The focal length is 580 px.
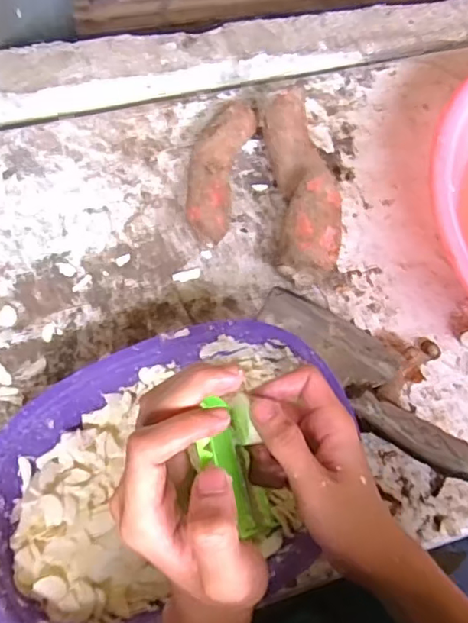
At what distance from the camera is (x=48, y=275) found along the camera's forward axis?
61.9cm

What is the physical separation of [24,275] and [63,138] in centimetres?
17.7

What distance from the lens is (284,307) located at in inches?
23.78

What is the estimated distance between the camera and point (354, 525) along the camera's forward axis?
0.352 meters

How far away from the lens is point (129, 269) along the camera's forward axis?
2.034 feet

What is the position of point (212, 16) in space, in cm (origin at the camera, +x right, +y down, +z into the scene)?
(-6.0, -79.4, 150.4)

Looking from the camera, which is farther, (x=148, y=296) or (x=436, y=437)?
(x=148, y=296)

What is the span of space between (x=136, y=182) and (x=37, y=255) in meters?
0.134

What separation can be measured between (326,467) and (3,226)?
17.72 inches

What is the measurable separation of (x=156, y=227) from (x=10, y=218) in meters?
0.158

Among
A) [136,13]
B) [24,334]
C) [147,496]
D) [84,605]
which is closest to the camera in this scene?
[147,496]

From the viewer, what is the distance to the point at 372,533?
1.165ft

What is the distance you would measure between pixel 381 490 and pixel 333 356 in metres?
0.129

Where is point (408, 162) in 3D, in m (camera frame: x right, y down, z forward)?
(0.208, -0.178, 0.668)

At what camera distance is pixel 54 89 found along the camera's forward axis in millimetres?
696

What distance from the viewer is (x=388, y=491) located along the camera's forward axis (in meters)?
0.542

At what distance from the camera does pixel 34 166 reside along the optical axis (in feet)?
2.188

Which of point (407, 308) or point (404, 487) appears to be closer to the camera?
point (404, 487)

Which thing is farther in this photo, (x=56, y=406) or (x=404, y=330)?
(x=404, y=330)

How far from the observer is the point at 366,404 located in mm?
524

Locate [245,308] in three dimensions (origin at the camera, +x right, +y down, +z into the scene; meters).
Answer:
(0.012, -0.004, 0.608)

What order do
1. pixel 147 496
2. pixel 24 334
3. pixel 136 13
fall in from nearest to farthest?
pixel 147 496, pixel 24 334, pixel 136 13

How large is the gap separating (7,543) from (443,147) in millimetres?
509
